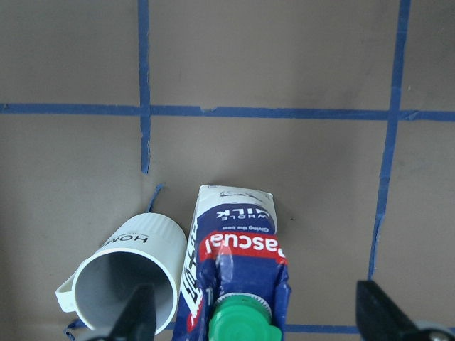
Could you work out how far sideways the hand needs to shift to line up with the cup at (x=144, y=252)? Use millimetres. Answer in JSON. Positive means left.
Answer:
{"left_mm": 77}
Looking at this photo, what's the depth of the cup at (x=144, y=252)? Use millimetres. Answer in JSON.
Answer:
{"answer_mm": 256}
